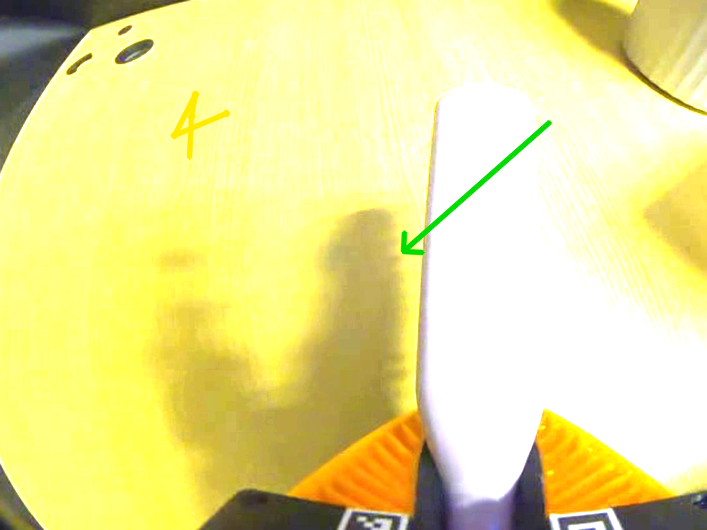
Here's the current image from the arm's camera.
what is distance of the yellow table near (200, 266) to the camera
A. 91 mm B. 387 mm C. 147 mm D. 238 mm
D

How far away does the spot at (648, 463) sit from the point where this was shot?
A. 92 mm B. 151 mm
B

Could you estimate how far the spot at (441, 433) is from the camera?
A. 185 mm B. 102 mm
B

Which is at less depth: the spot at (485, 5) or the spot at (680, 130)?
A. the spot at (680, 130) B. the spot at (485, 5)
A

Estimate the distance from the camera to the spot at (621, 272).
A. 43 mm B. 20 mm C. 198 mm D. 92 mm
C

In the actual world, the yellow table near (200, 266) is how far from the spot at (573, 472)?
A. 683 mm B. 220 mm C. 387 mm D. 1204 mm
B

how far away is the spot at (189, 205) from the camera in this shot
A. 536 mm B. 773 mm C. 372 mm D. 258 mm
D

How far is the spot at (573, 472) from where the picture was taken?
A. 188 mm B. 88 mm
B

